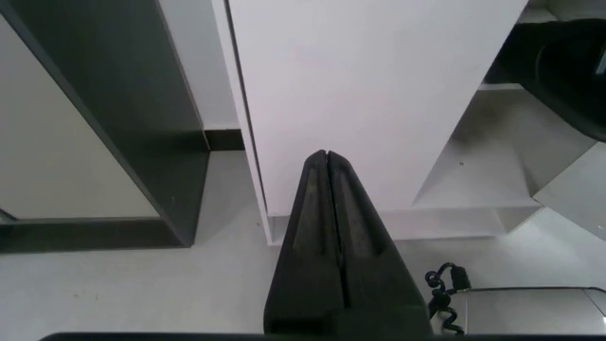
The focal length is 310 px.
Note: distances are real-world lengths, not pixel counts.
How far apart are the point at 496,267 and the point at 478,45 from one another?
47.6cm

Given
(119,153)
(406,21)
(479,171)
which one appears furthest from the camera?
(479,171)

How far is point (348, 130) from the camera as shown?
0.348 metres

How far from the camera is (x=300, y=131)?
34.6 cm

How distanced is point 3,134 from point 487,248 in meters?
0.765

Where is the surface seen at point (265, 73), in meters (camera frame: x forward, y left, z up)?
(0.283, 0.034, 0.094)

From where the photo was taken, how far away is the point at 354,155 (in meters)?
0.385

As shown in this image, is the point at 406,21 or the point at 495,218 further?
the point at 495,218

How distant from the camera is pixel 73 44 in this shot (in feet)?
0.951

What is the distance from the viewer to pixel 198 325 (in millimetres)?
523

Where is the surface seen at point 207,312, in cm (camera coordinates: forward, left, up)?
(53.5, 16.6, -23.8)

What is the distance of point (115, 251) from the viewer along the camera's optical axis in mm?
589

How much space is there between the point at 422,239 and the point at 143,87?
1.826 ft

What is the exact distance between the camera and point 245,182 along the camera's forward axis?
2.245ft

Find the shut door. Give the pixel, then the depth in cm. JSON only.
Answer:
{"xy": [379, 76], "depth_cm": 29.1}

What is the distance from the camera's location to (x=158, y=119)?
46.9cm

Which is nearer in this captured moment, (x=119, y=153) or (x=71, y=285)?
(x=119, y=153)

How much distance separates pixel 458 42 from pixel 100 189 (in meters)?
0.465
